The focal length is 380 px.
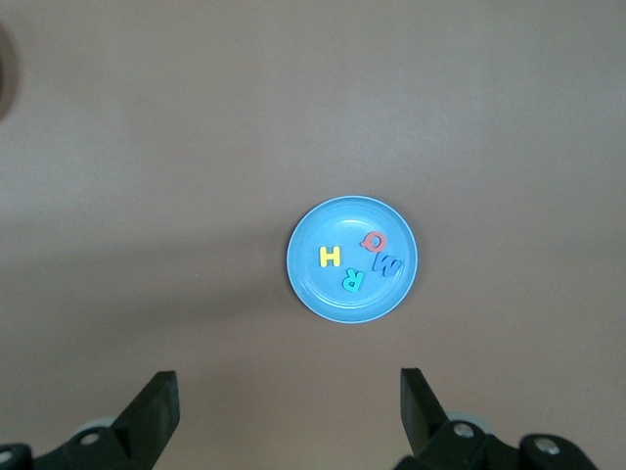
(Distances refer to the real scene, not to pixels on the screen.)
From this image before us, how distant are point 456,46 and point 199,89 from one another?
38.2 cm

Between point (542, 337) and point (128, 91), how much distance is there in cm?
75.4

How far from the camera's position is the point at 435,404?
0.388ft

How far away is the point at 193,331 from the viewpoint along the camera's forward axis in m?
0.613

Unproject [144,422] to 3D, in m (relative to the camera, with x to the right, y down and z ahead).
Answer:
(-0.054, 0.059, 0.119)

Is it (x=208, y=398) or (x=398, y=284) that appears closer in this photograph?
(x=398, y=284)

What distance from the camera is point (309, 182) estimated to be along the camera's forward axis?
57.7 centimetres

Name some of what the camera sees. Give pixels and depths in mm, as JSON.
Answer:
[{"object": "blue plate", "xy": [317, 294], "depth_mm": 594}]

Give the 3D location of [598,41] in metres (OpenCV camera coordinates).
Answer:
(0.410, -0.282, 0.545)

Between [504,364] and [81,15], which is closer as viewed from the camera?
[81,15]

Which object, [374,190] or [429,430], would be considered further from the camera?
[374,190]

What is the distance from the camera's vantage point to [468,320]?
61.0 cm

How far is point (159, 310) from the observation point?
1.995 ft

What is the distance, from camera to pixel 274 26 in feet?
1.784

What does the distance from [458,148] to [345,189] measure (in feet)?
0.591

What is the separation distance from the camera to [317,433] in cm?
64.1

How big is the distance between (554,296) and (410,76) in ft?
1.356

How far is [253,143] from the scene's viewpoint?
0.569 m
